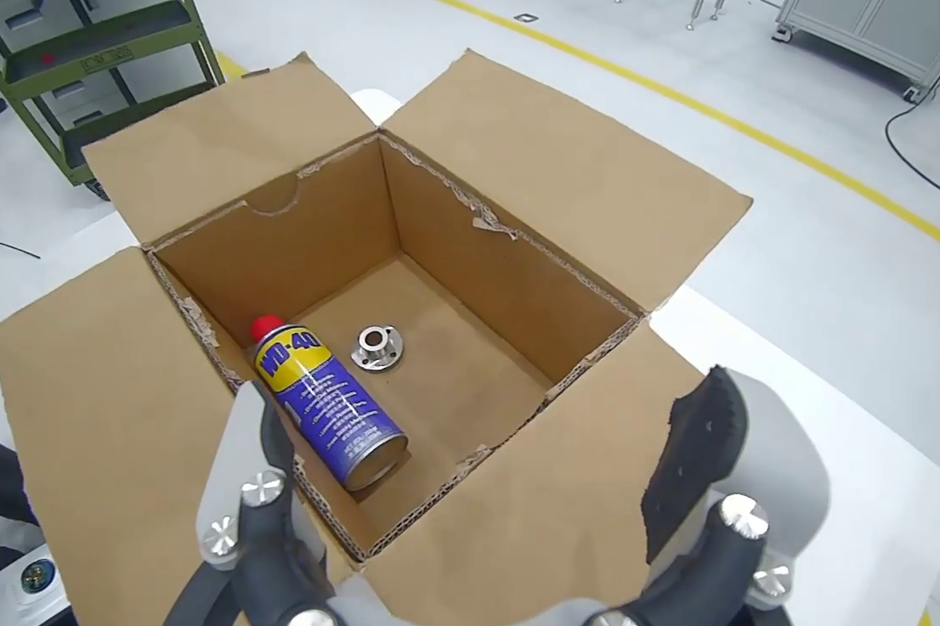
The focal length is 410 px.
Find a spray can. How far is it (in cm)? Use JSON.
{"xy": [325, 403], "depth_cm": 34.0}
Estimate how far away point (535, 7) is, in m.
2.466
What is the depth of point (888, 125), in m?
1.849
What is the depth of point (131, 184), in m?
0.323
